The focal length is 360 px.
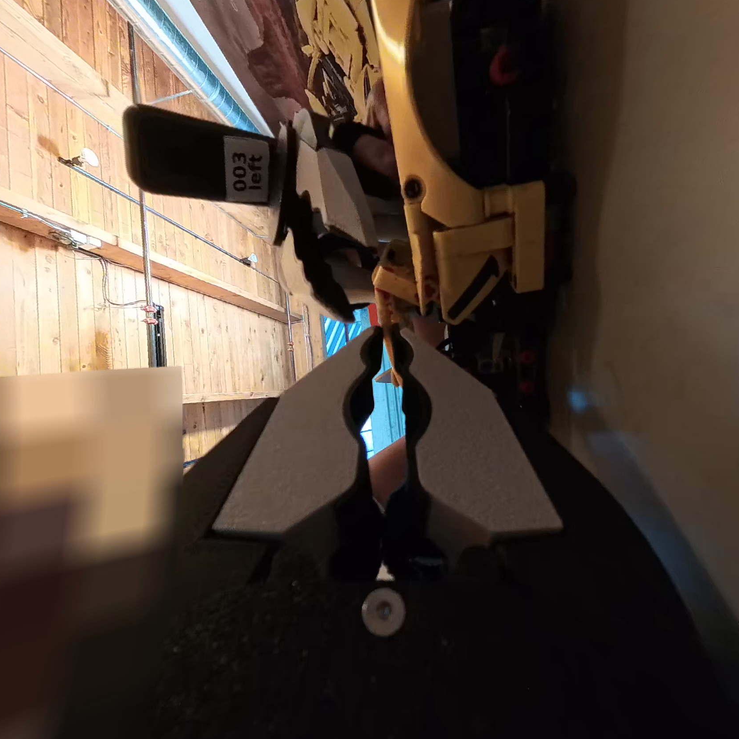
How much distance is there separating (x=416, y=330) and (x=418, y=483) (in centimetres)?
9.2

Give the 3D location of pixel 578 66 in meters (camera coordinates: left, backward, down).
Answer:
(-0.052, -0.083, -0.074)

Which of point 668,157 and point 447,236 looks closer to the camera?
point 668,157

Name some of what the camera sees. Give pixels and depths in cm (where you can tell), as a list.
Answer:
- bright blue-lit window (384, 400)
- ribbed silver duct (168, 32): 288.0 cm

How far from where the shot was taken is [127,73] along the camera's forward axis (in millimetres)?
3469

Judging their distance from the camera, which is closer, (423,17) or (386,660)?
(386,660)

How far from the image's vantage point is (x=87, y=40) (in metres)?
3.138

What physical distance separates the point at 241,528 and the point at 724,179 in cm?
9.1

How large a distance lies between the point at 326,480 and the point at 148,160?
0.231 metres

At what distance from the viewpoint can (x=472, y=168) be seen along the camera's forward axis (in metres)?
0.099

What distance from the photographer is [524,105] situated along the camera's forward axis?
93 mm

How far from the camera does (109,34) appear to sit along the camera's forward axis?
3359mm

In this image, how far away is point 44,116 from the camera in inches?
108.53

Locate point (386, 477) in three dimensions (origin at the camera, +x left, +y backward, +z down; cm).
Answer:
(-2.2, -40.4, 12.3)

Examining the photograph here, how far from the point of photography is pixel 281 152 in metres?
0.221

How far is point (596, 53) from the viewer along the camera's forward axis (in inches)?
2.89

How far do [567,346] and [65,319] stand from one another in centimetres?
345.4
